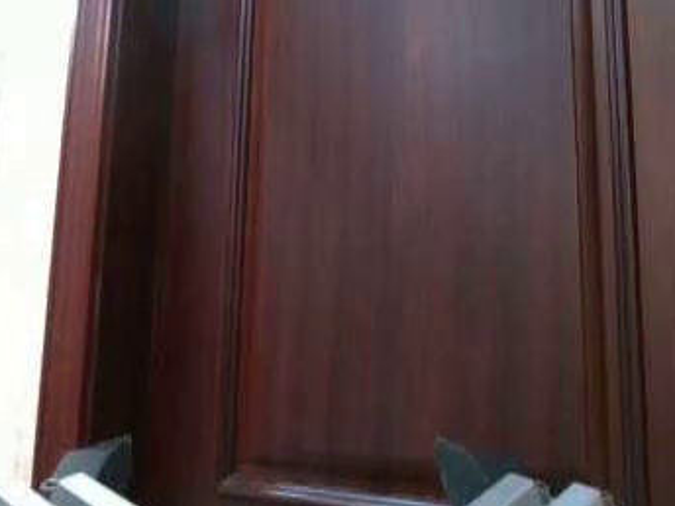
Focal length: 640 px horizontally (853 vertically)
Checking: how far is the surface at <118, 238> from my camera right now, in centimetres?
77.4 centimetres
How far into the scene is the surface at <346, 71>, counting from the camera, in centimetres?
75.1 centimetres
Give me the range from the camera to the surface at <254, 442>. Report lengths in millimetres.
731 millimetres
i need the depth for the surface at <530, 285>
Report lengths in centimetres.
61.9 centimetres
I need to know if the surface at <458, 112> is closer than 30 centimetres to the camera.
no
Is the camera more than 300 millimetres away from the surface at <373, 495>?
yes
